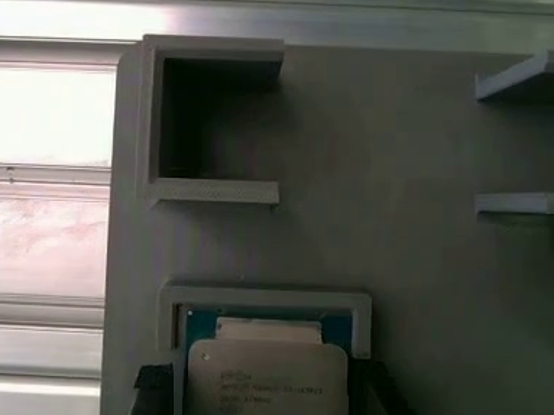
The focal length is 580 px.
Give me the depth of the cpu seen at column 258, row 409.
approx. 15.0 centimeters
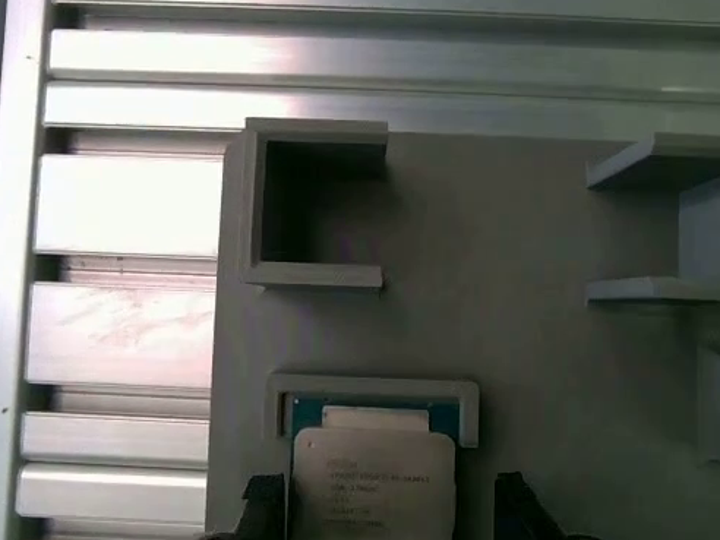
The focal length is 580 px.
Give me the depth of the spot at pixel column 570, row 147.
approx. 17.3 centimeters
